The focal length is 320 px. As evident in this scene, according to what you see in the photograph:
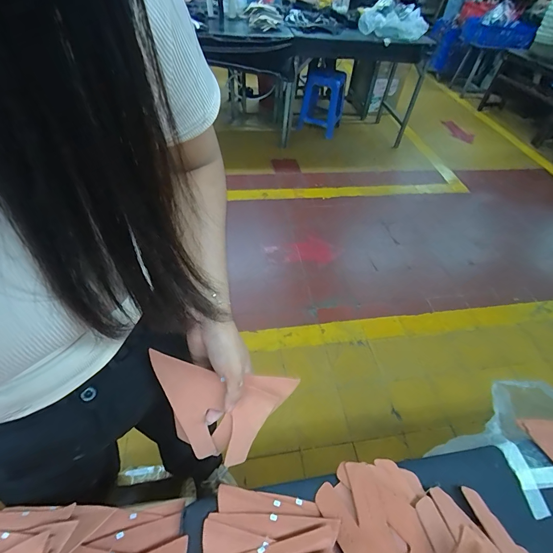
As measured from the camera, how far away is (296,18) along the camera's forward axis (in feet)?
6.853

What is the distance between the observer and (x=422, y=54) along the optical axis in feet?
6.871

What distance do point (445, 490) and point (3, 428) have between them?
20.85 inches

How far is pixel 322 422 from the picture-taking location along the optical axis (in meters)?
1.233

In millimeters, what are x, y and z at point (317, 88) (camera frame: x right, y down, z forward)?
(321, -1476, 2542)

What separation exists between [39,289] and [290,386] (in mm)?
289

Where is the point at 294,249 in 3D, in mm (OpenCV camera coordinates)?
(99, -150, 1821)

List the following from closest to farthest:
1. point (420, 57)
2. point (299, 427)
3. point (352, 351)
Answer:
point (299, 427) < point (352, 351) < point (420, 57)

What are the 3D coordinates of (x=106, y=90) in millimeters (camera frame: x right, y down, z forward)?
(-74, -82, 142)

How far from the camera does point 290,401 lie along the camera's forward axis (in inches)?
49.93

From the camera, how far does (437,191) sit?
89.62 inches

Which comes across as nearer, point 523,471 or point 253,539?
point 253,539

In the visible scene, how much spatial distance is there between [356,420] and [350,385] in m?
0.134

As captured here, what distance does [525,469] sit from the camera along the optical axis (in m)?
0.464

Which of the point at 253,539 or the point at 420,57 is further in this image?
the point at 420,57

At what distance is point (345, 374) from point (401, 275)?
675 millimetres

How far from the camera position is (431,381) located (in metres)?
1.327

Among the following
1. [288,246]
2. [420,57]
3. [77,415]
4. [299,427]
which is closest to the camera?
[77,415]

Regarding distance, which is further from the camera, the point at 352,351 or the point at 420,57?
the point at 420,57

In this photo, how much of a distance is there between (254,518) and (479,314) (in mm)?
1580

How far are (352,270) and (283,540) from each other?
1502 mm

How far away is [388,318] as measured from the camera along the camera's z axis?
1.545 metres

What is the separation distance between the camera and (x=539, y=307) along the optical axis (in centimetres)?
162.2
